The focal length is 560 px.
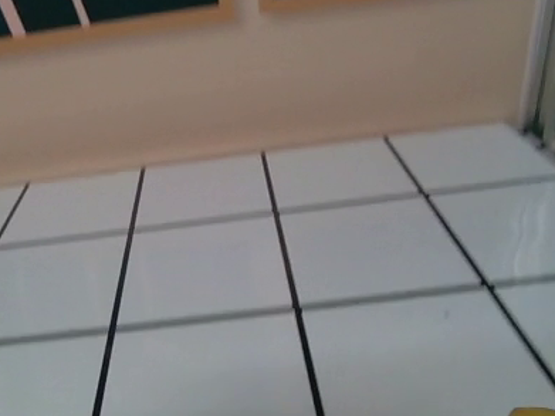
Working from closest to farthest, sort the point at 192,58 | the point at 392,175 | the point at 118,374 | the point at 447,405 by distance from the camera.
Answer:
the point at 447,405
the point at 118,374
the point at 392,175
the point at 192,58

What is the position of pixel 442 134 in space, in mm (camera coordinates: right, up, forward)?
(130, 59, 470)

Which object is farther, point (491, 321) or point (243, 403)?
point (491, 321)

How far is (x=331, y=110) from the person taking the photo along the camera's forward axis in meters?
0.498

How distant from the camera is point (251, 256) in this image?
34.2 centimetres

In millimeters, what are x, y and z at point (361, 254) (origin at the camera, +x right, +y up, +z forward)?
(48, -28, 336)

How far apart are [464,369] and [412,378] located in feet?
0.079

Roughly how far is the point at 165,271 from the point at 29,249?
108 mm

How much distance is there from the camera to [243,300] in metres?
0.308

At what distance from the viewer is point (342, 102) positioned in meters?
0.497

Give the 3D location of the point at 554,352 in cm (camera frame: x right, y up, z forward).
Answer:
(12.3, -6.5, 26.3)

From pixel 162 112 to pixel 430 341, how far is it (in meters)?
0.306

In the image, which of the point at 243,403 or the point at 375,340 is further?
the point at 375,340

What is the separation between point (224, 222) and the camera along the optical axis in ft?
1.242

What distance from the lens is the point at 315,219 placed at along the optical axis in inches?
14.73

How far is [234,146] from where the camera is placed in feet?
1.647

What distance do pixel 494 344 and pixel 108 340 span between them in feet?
0.622

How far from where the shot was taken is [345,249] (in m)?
0.343

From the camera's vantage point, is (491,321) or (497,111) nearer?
(491,321)

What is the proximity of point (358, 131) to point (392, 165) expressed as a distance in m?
0.086

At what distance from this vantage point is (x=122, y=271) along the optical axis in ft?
1.108

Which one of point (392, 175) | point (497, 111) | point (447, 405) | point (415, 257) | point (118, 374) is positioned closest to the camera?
point (447, 405)

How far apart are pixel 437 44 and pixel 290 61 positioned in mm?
122
